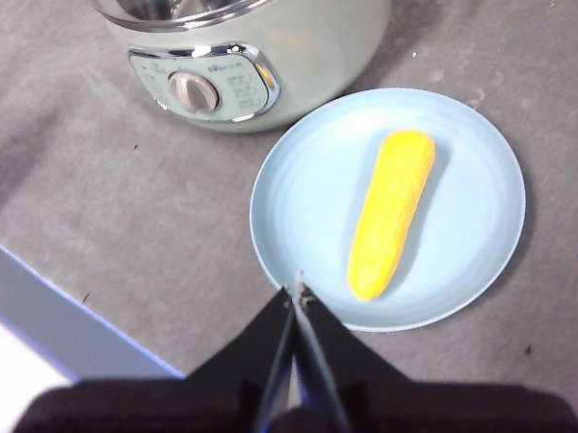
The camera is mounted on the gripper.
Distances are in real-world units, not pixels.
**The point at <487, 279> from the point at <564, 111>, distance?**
6 inches

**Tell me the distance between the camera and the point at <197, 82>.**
13 inches

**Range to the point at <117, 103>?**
19 inches

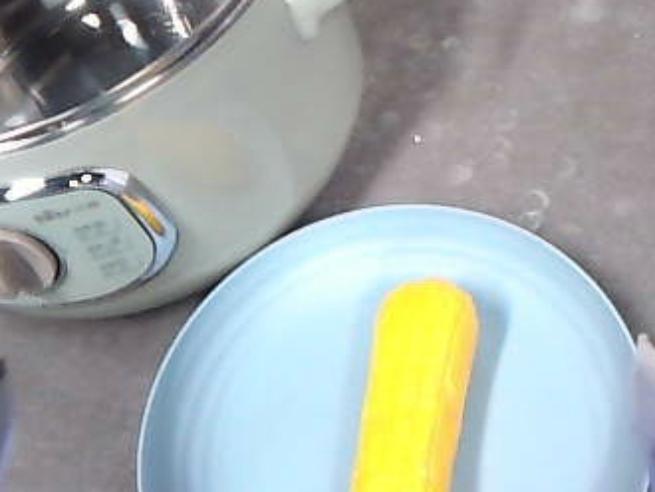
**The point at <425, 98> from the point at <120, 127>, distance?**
8 inches

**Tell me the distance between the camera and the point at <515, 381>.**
14 inches

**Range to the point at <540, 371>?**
14 inches

